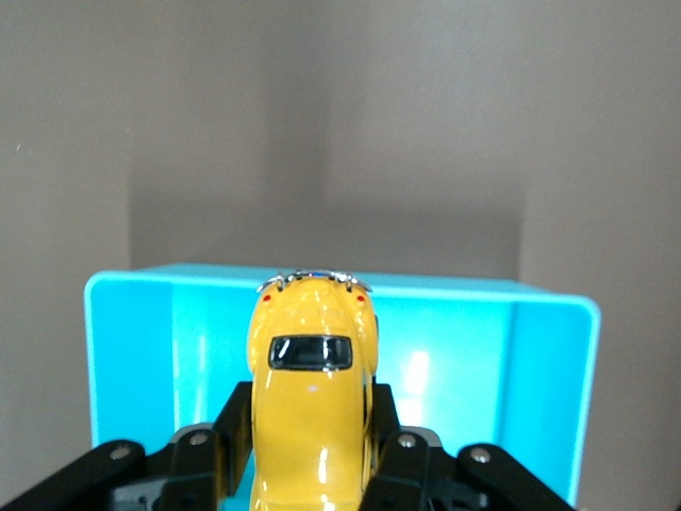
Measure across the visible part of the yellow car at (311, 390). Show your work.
Real size ~ 3.9 cm
Edges: (252, 390), (370, 390)
Size in pixels = 370 - 252 = 118 px
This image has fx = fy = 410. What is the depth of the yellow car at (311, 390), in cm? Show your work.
Distance from the camera = focal length * real size / size in pixels = 410 * 3.9 / 118 = 13.6 cm
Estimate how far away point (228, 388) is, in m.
0.359
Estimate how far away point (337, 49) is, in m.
0.321
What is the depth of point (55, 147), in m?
0.339
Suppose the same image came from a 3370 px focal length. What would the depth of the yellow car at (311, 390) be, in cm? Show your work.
Distance from the camera = focal length * real size / size in pixels = 3370 * 3.9 / 118 = 111.4 cm
